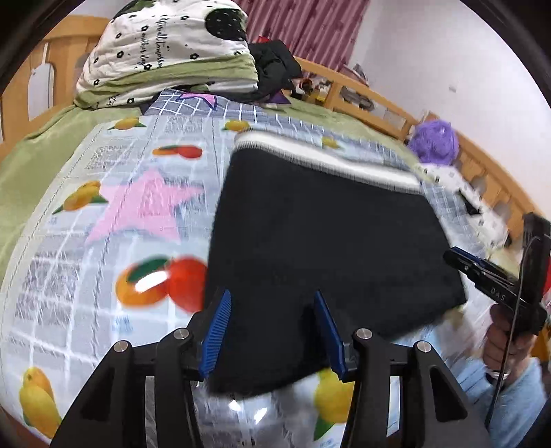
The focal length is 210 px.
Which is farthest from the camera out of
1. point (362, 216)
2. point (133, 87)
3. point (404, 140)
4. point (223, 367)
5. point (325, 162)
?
point (404, 140)

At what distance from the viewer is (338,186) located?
244mm

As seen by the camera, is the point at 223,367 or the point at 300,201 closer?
the point at 223,367

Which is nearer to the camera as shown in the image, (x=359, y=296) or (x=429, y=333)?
(x=359, y=296)

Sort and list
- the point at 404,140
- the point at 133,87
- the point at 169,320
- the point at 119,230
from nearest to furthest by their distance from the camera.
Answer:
the point at 169,320, the point at 119,230, the point at 133,87, the point at 404,140

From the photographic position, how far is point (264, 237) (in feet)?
0.529

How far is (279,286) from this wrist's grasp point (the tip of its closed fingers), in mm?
10

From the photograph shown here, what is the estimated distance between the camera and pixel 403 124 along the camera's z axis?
1141 millimetres

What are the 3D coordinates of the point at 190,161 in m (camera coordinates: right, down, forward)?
(-0.121, -0.116, 0.286)

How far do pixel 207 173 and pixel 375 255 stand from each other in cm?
23.5

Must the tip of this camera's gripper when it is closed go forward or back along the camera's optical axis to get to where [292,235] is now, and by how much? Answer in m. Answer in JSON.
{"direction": "forward", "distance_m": 0.040}

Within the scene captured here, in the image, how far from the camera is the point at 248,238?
0.158 meters

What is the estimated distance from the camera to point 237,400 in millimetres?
108

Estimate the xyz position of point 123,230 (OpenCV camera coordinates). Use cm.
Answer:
(-14.4, -0.9, 16.9)

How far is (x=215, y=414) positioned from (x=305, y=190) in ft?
0.709

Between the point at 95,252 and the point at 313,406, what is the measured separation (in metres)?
0.220

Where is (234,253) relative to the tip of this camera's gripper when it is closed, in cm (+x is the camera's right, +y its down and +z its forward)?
(-2.6, -2.5, 1.8)

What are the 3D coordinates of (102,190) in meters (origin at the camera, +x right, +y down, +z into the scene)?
(-0.210, -0.060, 0.196)

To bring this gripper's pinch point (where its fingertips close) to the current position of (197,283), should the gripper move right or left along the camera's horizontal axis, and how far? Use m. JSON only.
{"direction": "left", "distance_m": 0.059}

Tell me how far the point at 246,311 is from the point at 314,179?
0.573 ft

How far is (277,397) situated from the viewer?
116 millimetres

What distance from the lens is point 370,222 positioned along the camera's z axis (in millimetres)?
215

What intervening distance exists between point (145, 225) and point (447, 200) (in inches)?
32.70

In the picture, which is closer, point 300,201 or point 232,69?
point 300,201

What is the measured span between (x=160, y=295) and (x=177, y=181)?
0.161 m

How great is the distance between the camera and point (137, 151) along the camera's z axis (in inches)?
10.65

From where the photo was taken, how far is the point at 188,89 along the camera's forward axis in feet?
1.541
